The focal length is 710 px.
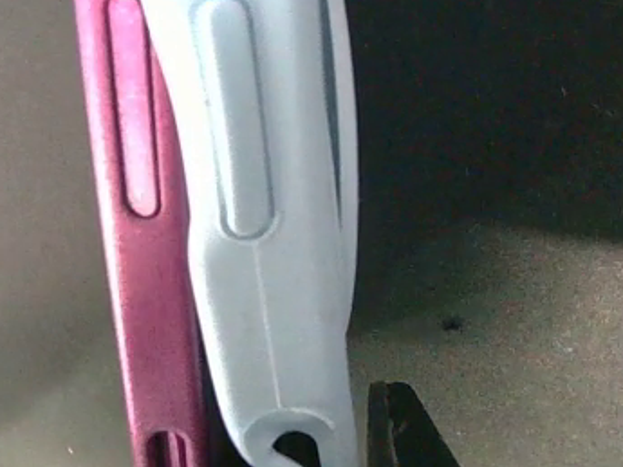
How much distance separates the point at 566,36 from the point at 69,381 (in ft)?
0.61

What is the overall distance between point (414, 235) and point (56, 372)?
149 mm

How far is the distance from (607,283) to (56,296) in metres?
0.16

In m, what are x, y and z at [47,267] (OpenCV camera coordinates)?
(-0.076, 0.010, 0.205)

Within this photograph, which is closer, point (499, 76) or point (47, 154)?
point (499, 76)

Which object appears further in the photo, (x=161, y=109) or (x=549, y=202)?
(x=549, y=202)

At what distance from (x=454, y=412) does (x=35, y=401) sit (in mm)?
164

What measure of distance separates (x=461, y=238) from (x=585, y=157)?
27mm

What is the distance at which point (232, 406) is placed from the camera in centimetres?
6.3

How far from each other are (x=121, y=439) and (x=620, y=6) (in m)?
0.19

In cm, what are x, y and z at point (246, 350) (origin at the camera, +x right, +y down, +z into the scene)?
(-0.5, 1.0, 5.9)

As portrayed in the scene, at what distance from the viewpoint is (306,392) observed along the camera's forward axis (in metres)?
0.06

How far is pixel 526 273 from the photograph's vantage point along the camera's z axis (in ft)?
0.39

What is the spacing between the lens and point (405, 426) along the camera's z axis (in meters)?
0.08

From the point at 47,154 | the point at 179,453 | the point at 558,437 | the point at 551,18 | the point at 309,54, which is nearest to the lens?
the point at 309,54

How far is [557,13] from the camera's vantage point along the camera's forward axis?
97 millimetres

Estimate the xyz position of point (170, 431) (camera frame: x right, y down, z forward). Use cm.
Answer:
(-1.3, 1.9, 6.8)

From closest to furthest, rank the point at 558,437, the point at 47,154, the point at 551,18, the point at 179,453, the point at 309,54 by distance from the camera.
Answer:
the point at 309,54, the point at 179,453, the point at 551,18, the point at 558,437, the point at 47,154

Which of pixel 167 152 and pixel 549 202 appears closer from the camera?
pixel 167 152

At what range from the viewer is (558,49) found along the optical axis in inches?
3.89

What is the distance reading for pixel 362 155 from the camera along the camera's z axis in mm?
126

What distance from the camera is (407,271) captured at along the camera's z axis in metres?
0.13

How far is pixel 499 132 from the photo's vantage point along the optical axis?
110mm
